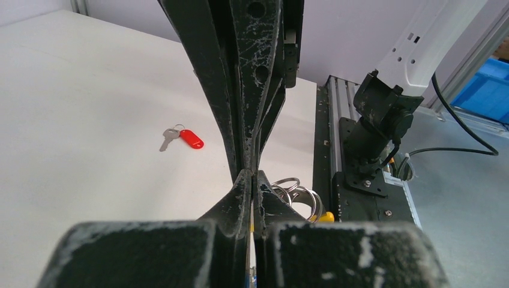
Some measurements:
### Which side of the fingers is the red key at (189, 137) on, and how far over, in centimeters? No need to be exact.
10 cm left

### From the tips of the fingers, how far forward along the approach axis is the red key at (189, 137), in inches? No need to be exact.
approximately 8 in

